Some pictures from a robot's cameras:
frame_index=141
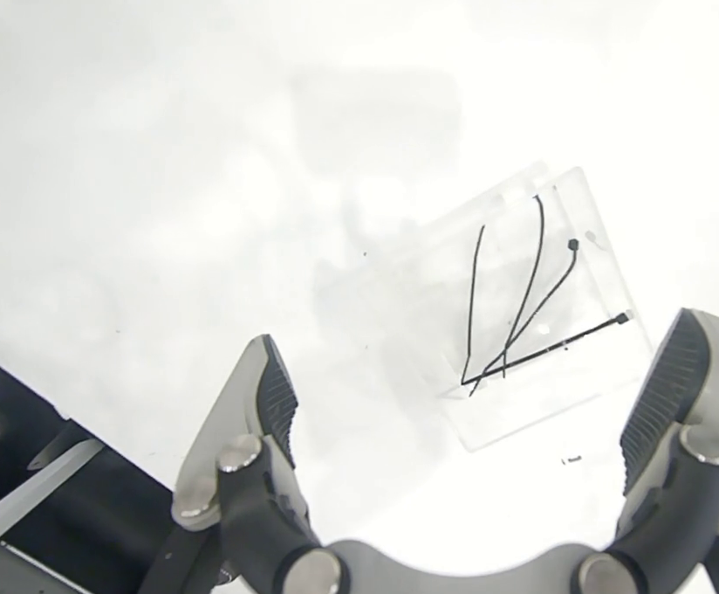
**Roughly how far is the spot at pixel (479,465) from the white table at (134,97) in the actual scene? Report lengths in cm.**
I'd say 24.1 centimetres.

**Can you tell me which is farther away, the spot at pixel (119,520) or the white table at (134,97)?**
The spot at pixel (119,520) is deeper.

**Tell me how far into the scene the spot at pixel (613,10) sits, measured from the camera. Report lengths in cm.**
13.2 centimetres or so.

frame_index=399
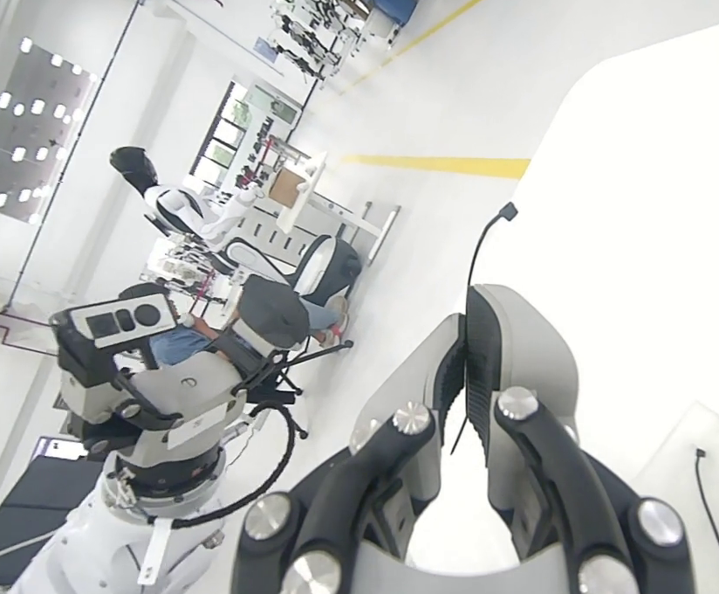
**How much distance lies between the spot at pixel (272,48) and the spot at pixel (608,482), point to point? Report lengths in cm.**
Somewhere around 727.1 centimetres.

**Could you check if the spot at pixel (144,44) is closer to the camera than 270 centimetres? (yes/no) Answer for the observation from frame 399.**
No.

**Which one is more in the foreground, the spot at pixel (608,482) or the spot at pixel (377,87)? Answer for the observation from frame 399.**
That would be the spot at pixel (608,482).

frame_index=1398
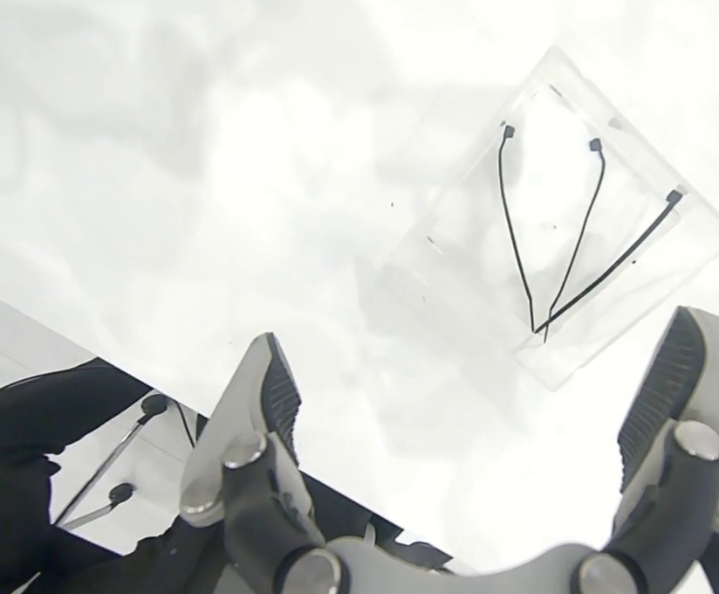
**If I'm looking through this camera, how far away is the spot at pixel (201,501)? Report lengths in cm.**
Its depth is about 8.9 centimetres.

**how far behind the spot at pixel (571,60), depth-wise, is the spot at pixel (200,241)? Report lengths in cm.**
The spot at pixel (200,241) is farther by 9.8 centimetres.

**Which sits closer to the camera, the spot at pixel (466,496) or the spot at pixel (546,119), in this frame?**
The spot at pixel (546,119), I think.

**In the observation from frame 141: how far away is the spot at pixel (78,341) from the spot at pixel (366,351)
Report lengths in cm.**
My estimate is 14.7 centimetres.

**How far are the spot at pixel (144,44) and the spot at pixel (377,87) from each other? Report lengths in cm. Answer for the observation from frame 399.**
My estimate is 361.9 centimetres.

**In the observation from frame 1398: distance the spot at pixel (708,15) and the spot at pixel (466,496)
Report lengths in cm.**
27.2 centimetres or so.

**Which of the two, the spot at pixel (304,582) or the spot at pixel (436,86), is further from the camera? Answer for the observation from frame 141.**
the spot at pixel (436,86)

